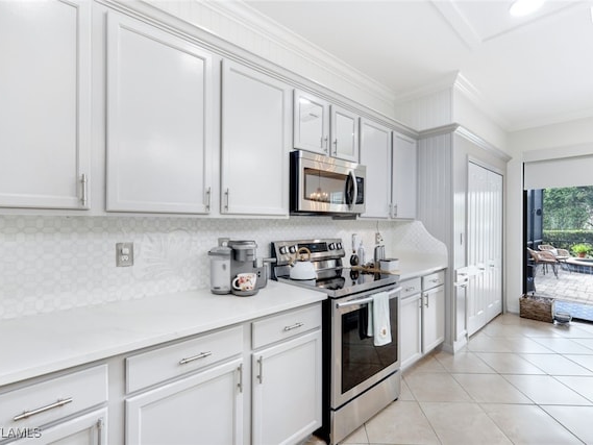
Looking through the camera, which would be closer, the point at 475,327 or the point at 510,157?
the point at 475,327

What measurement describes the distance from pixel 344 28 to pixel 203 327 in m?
2.37

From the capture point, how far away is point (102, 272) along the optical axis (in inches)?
64.3

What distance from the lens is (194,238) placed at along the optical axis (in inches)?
78.5

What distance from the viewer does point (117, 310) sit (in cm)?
154

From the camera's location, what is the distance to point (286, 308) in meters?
1.65

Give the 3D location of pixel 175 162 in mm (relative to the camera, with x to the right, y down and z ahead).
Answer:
(-614, -308, 1589)

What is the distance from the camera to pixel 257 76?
1922 mm

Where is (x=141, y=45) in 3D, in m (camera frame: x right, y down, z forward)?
(-0.73, -0.84, 1.48)

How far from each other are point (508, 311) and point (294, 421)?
14.1 feet

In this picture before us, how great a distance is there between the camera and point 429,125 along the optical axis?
11.0 ft

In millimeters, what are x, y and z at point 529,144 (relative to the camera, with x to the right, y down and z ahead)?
(3373, -1130, 4417)

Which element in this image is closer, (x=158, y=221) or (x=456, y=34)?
(x=158, y=221)

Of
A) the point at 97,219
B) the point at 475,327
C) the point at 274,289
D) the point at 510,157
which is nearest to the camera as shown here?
the point at 97,219

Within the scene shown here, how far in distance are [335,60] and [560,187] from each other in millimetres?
3637

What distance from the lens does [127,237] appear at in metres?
1.73

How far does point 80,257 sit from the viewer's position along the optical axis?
5.13 feet

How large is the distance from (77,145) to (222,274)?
97cm

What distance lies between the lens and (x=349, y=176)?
2.48 metres

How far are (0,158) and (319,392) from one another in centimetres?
187

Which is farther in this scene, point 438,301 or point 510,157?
point 510,157

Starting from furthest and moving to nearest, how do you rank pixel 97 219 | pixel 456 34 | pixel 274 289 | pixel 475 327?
pixel 475 327
pixel 456 34
pixel 274 289
pixel 97 219

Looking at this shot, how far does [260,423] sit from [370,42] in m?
2.84
